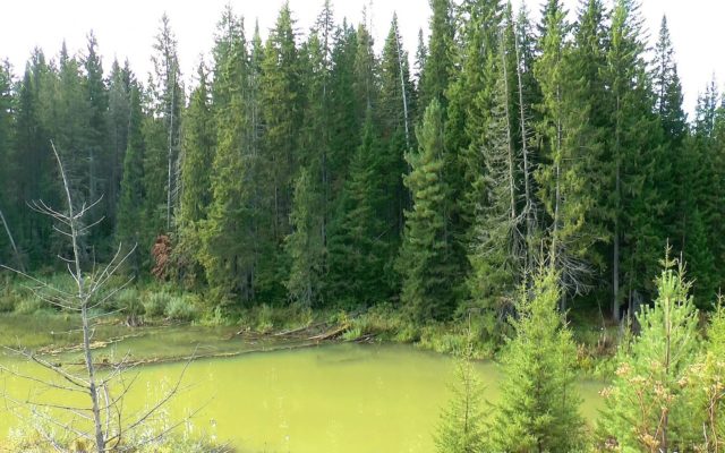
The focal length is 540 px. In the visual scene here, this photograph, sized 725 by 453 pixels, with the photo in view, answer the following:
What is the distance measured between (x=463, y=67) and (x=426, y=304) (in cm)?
1229

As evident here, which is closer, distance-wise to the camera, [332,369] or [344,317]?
[332,369]

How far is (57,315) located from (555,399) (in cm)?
2704

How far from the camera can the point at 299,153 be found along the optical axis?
97.5ft

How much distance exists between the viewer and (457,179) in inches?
1013

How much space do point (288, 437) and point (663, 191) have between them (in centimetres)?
2083

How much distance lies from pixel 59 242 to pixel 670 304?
4162cm

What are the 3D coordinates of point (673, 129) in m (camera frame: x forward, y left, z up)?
(30.48, -17.39, 5.42)

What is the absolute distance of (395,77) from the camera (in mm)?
34594

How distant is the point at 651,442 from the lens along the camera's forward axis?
460 centimetres

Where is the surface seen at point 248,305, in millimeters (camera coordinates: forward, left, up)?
(28719, 6000, -4149)

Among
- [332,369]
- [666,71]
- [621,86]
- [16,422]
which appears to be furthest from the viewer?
[666,71]

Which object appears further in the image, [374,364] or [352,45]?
[352,45]

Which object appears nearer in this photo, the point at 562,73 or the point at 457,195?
the point at 562,73

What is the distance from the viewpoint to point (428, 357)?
21.5 metres

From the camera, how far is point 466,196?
82.0 feet

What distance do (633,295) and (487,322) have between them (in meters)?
7.65

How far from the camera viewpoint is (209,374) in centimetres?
1825

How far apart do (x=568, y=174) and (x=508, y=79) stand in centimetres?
544

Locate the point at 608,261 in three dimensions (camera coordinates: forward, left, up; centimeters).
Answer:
(2598, -1175, -165)

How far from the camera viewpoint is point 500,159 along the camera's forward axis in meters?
22.9

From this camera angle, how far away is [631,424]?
8.06 meters

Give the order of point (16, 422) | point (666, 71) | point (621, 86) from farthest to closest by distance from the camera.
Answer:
point (666, 71) > point (621, 86) > point (16, 422)
